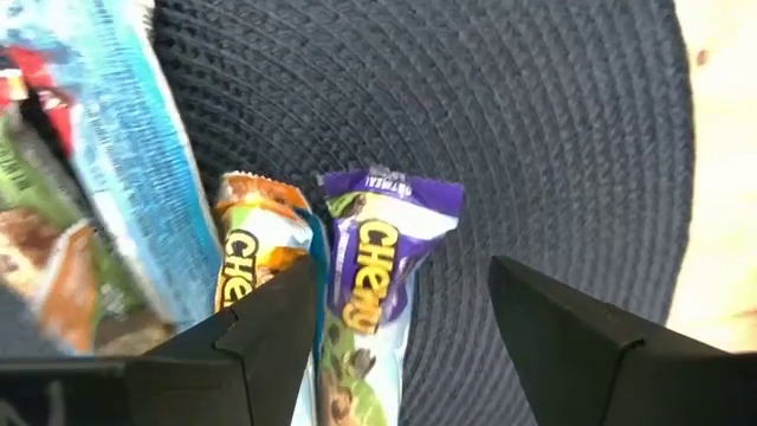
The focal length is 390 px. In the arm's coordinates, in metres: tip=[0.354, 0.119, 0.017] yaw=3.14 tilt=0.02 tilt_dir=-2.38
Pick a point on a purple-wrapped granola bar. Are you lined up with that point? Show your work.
Purple-wrapped granola bar: pixel (377, 295)
Going straight down, the gripper lands at: (413, 274)
Gap right in the picture ~ -0.010 m
Gap up in the picture ~ -0.005 m
Picture right, in the arm's axes = (cos(yaw), sin(yaw)) = (cos(3.14), sin(3.14)) = (-1.000, 0.002)
Picture up, in the arm's axes = (-sin(yaw), cos(yaw)) = (-0.002, -1.000)
Move = gap right * picture right + gap up * picture up = -0.010 * (-1.000, 0.002) + (-0.005) * (-0.002, -1.000) = (0.010, 0.005) m
New position = tip + move = (0.354, 0.119) + (0.010, 0.005) = (0.364, 0.124) m
Length of the move = sqrt(0.010**2 + 0.005**2) = 0.011 m
Lined up (within 0.02 m)? 0.011 < 0.02, so yes
